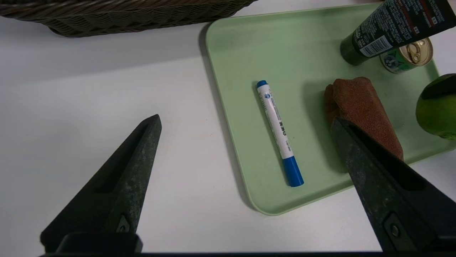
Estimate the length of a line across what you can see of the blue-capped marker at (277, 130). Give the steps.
Actual size ≈ 14.3 cm
Opposite edges: (260, 81), (297, 186)
Size in the image = √((297 − 260)² + (186 − 81)²) = 111 px
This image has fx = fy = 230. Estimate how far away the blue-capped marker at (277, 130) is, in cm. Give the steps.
Depth = focal length × actual size / size in the image = 230 × 14.3 / 111 = 29.6 cm
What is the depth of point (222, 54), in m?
0.315
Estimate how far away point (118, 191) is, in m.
0.074
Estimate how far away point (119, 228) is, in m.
0.073
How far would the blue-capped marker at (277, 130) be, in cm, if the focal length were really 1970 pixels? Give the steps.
Depth = focal length × actual size / size in the image = 1970 × 14.3 / 111 = 253.8 cm
